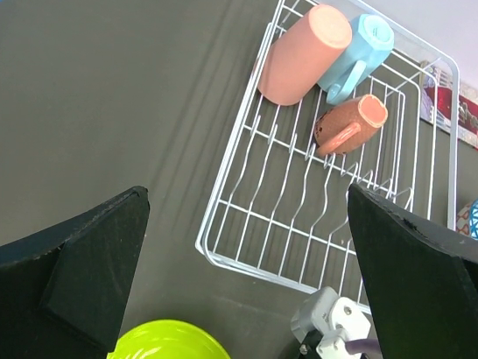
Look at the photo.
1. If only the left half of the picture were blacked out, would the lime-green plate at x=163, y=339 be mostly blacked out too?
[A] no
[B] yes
B
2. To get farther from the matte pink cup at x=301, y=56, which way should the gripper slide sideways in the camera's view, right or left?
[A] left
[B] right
A
